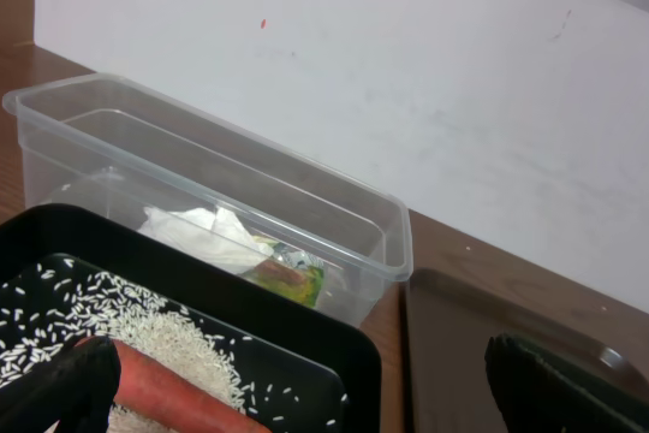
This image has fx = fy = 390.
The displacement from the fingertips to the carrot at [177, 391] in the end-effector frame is 0.070m to the left, 0.111m down and 0.081m forward.
